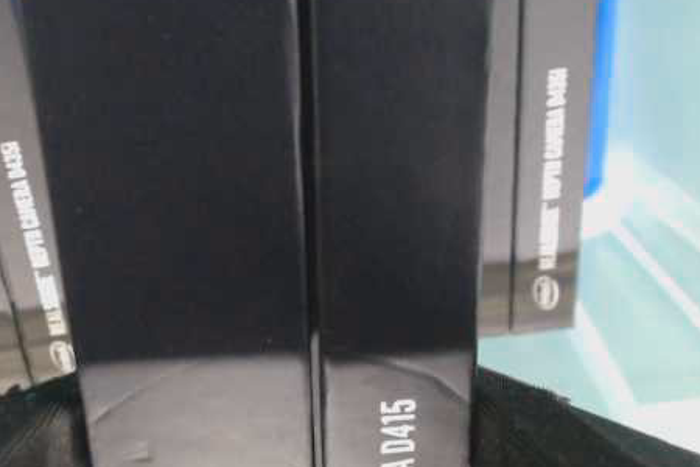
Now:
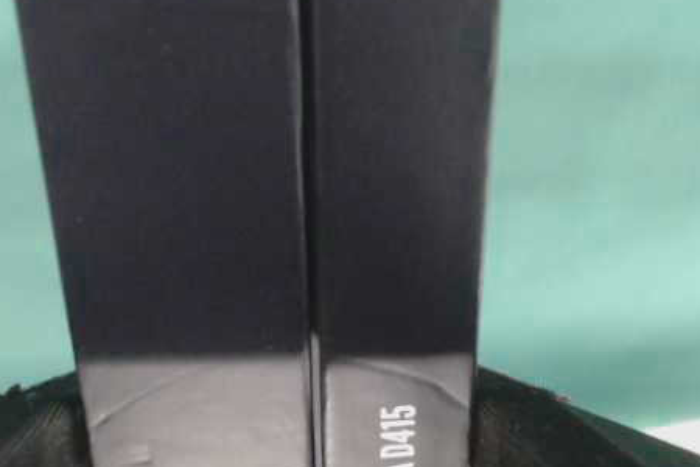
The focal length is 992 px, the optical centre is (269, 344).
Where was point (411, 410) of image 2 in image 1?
moved
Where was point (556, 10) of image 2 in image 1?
hidden
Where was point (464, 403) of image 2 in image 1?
moved
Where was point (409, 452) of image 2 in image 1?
moved
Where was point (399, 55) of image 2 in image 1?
moved
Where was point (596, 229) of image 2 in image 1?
out of view
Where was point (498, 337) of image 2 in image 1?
out of view
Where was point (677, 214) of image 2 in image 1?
out of view
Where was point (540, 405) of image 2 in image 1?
on the gripper
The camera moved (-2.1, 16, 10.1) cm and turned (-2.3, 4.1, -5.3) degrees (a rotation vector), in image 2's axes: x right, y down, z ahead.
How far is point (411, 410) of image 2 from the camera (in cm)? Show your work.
In image 1: it moved, so can't triangulate
Depth by eye ≈ 13.3 cm
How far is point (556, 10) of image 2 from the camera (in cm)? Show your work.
In image 1: hidden, so can't triangulate
Depth by eye ≈ 38.2 cm
